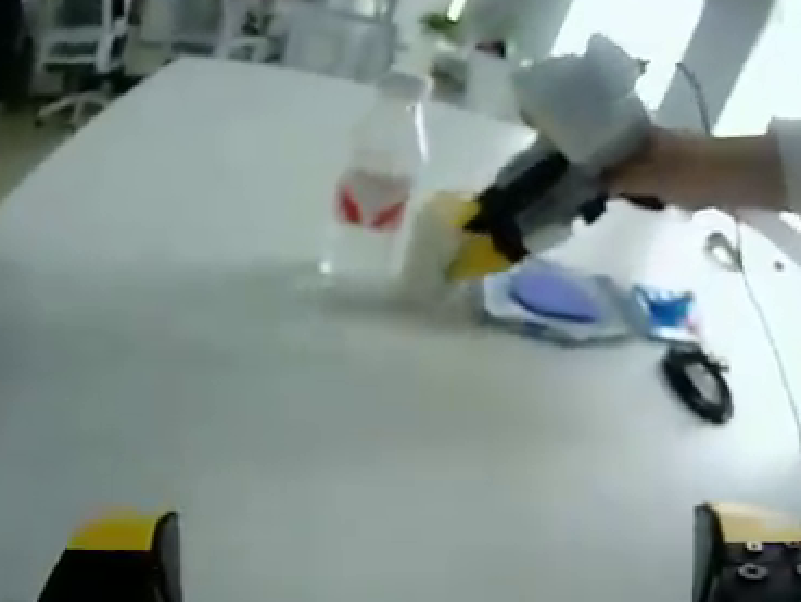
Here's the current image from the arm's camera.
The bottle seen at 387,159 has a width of 5 cm.
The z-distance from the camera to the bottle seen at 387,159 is 29 cm.
